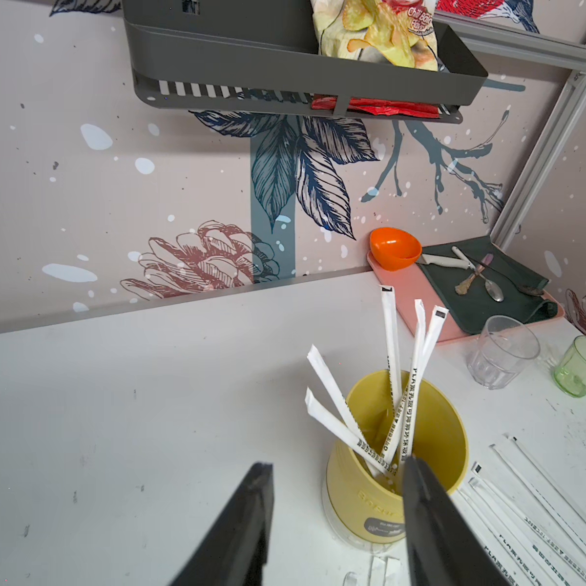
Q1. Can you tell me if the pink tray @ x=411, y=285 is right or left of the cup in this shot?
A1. left

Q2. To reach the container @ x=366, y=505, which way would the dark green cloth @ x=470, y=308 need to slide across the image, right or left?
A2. left

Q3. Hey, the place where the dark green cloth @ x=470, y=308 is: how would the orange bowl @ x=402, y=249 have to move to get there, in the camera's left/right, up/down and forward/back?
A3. right 12.9 centimeters, down 12.0 centimeters, back 5.9 centimeters

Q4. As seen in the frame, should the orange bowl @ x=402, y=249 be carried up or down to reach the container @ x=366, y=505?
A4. down

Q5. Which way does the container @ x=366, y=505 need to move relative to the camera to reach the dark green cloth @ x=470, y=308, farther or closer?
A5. farther

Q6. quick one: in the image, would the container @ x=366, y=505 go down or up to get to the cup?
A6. up

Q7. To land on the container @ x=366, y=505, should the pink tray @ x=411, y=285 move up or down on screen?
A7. down

